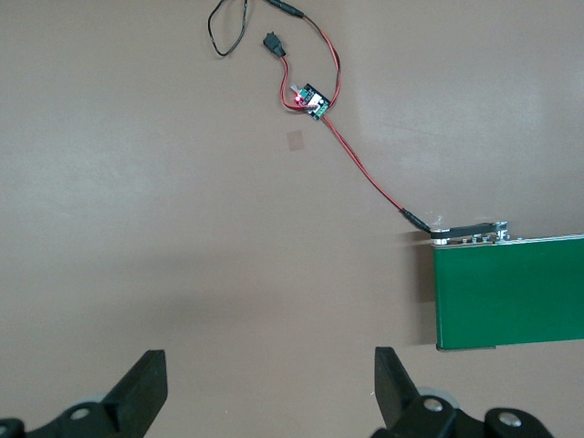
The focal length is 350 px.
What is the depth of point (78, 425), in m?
0.10
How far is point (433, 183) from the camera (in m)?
0.56
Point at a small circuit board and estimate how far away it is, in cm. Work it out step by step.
Pixel: (308, 96)
Opposite edges: (293, 85), (324, 112)
Span in pixels = √((324 - 293)² + (112 - 85)²) = 41 px
Real span ≈ 6.5 cm
Distance from the camera = focal length × real span / span in pixels = 350 × 6.5 / 41 = 55.5 cm
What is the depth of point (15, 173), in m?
0.57
